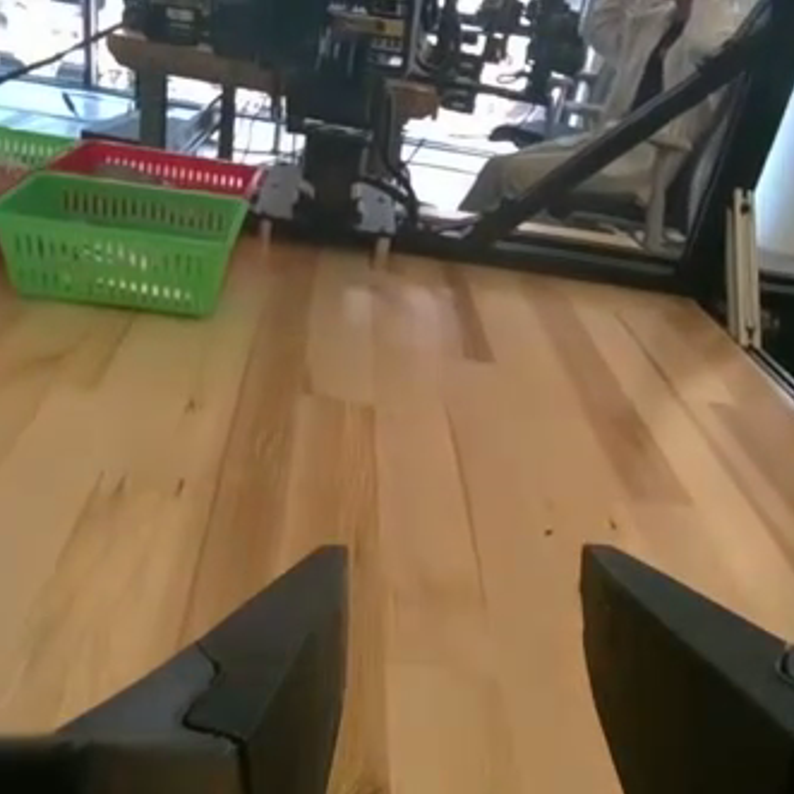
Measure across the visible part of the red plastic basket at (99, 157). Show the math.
Actual size ≈ 15.7 cm
Edge pixels: (62, 154), (257, 181)
Size in pixels = sqrt((257 - 62)^2 + (181 - 154)^2) = 197 px
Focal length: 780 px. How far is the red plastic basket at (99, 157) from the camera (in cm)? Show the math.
Distance = focal length * actual size / size in pixels = 780 * 15.7 / 197 = 62.2 cm
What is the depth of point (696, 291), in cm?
75.2
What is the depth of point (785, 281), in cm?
78.1
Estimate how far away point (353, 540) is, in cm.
35.3
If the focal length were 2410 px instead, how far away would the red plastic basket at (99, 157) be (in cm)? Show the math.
Distance = focal length * actual size / size in pixels = 2410 * 15.7 / 197 = 192.1 cm
